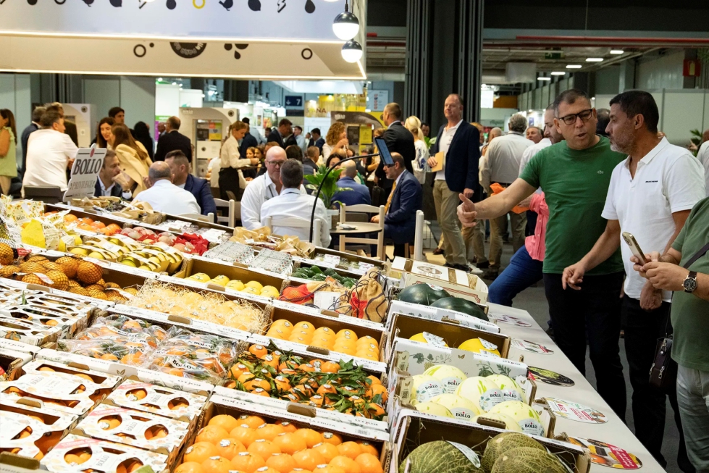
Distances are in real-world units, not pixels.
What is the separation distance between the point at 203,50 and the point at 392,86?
27070mm

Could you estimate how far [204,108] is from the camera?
46.3ft

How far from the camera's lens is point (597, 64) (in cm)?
2162

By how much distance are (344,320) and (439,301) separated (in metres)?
0.45

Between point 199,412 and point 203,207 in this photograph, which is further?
point 203,207

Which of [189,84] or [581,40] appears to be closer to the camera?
[581,40]

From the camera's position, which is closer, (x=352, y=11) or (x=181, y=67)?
(x=352, y=11)

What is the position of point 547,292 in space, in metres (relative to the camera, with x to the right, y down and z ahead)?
(1.02, 0.30, 3.71)

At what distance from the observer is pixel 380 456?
1.84m

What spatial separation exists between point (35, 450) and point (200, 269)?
7.11 feet

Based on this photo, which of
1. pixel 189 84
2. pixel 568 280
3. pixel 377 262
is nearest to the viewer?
pixel 568 280

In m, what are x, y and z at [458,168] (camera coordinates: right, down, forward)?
(1.13, -0.74, 7.68)

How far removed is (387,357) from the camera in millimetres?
2498

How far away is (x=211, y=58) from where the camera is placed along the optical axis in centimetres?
636

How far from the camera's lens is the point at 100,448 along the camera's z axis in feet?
5.29

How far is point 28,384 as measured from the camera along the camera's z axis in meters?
1.86

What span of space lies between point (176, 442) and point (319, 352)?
0.81m

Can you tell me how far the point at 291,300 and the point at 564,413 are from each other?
4.65 feet

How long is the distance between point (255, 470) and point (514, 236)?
23.2 feet

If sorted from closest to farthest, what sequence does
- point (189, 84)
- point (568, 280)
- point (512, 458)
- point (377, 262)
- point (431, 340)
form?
point (512, 458) < point (431, 340) < point (568, 280) < point (377, 262) < point (189, 84)

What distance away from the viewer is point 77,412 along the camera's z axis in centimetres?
176

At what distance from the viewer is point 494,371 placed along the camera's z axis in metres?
2.35

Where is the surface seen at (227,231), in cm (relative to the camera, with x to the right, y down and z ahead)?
(-89, -4, 495)
